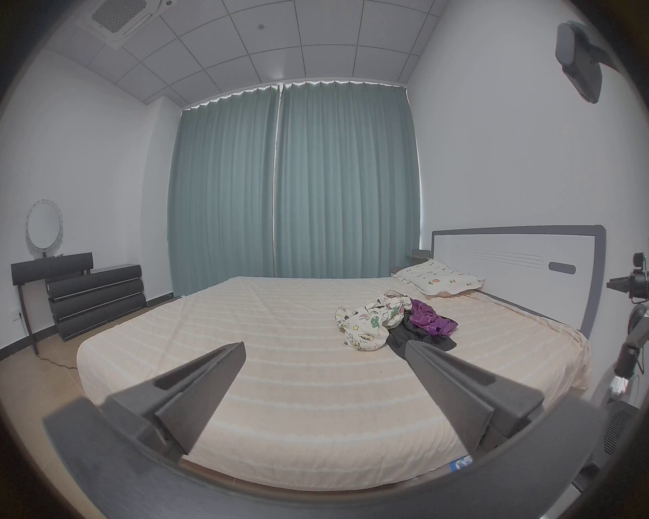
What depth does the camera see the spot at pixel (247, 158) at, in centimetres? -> Around 185.5 centimetres.
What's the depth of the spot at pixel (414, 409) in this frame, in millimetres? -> About 284 millimetres from the camera.
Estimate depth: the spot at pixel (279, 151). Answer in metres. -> I'd say 1.834 metres.
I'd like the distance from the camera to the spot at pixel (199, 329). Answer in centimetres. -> Maybe 59.9 centimetres.
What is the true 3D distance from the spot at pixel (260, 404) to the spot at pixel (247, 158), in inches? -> Looks like 91.3 inches.
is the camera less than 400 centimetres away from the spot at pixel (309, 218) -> yes
